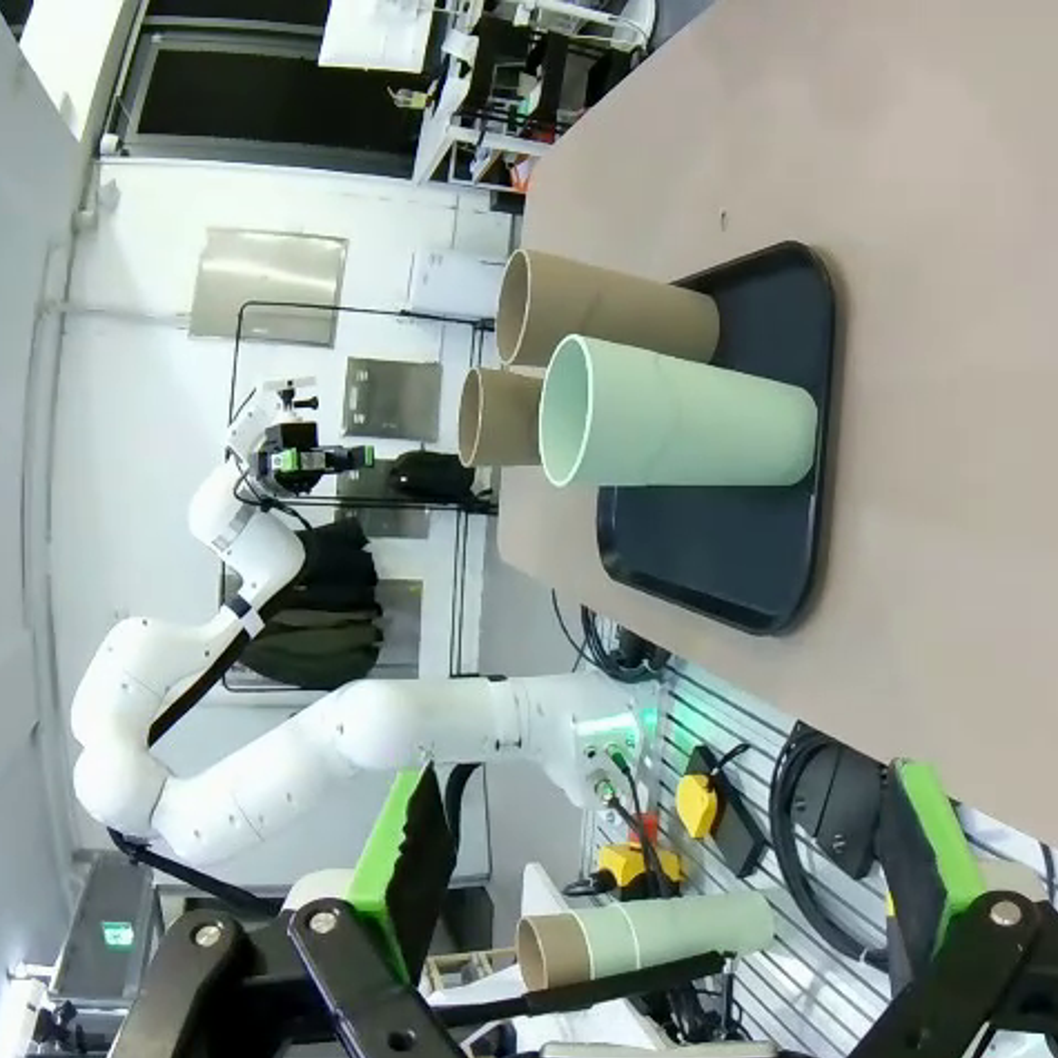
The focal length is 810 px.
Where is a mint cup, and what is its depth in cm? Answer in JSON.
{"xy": [631, 417], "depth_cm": 42.5}
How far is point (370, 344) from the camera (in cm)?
407.1
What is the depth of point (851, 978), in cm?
64.8
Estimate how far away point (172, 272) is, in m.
3.560
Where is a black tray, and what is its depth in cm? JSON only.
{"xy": [720, 551], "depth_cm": 60.1}
